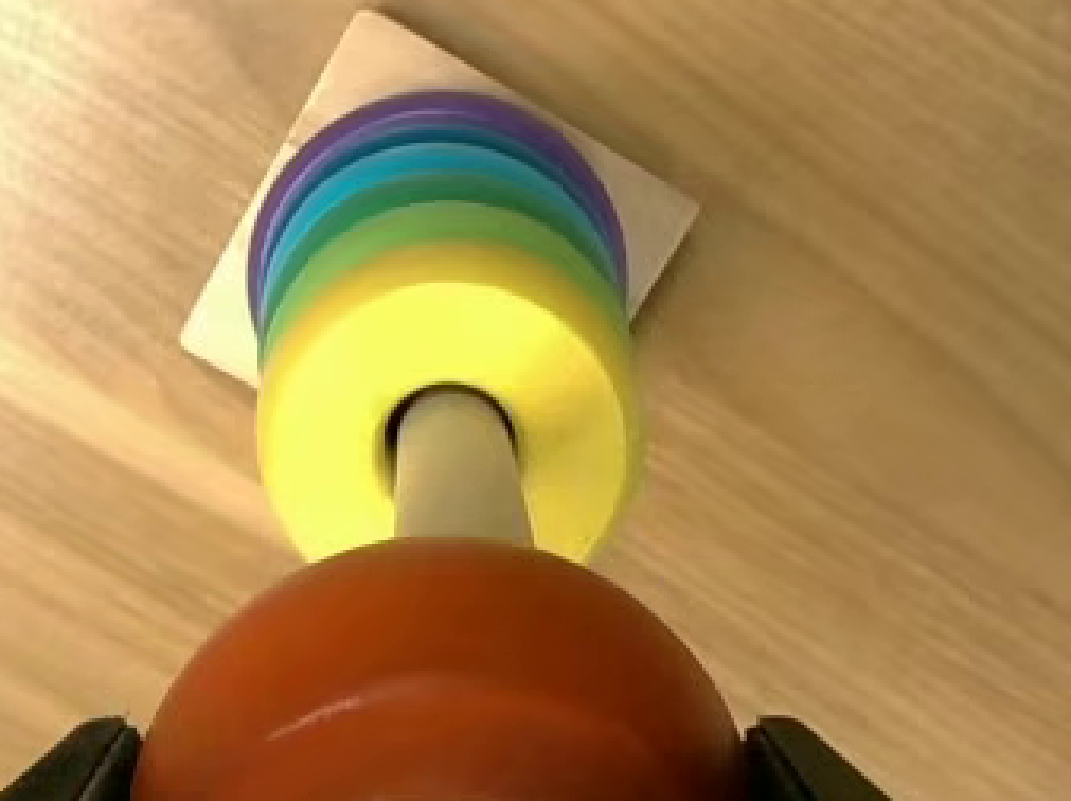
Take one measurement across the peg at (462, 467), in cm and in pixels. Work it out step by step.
Actual span ≈ 1.4 cm
Endpoints: (392, 467), (519, 467)
Apparent span = 519 - 392 = 127 px
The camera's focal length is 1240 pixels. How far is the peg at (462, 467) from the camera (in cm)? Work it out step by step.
Depth = focal length · actual span / apparent span = 1240 · 1.4 / 127 = 13.7 cm
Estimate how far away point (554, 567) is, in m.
0.09
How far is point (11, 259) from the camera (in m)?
0.28
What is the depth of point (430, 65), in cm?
25.6
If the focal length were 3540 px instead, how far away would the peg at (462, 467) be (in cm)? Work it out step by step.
Depth = focal length · actual span / apparent span = 3540 · 1.4 / 127 = 39.0 cm
